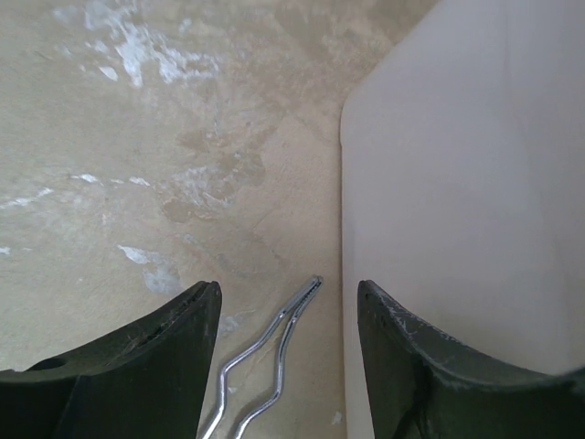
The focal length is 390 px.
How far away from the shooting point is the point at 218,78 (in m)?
0.211

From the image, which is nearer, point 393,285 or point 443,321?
point 443,321

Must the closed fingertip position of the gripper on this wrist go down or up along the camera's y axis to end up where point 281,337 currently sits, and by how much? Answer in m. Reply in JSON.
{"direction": "down", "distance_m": 0.039}

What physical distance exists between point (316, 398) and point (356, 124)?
5.98 inches

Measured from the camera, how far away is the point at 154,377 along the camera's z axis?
0.275ft

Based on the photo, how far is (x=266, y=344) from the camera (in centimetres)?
21.1

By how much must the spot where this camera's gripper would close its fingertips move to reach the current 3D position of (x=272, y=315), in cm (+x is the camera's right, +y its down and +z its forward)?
(-0.9, 2.6, 6.5)

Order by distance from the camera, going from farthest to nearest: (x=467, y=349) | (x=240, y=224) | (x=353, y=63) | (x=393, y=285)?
(x=353, y=63) → (x=240, y=224) → (x=393, y=285) → (x=467, y=349)

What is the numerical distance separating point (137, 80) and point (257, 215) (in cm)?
9.0

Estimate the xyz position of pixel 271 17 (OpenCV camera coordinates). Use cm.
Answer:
(-1.2, -11.4, 22.2)

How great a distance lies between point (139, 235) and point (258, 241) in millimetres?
59

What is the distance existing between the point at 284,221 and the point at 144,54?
111 mm

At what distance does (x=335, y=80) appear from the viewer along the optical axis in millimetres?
232

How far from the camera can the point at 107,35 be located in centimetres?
19.6

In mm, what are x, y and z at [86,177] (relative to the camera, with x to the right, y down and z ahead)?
(-98, -20, 190)

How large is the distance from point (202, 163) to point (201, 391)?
4.69 inches

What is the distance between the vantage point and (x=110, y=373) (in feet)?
0.218

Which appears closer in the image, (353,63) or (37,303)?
(37,303)

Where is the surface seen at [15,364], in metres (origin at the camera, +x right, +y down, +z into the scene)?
(-0.123, 0.064, 0.177)

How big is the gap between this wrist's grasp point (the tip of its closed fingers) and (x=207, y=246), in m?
0.071

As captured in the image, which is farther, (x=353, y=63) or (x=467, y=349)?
(x=353, y=63)

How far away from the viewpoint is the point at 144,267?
7.69 inches

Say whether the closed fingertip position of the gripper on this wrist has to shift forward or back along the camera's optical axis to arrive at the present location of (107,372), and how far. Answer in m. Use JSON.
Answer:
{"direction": "back", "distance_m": 0.082}

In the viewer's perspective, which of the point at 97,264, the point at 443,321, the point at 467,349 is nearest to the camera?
the point at 467,349

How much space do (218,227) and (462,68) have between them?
0.441 feet

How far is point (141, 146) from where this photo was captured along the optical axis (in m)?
0.198

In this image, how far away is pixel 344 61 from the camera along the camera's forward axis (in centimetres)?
23.5
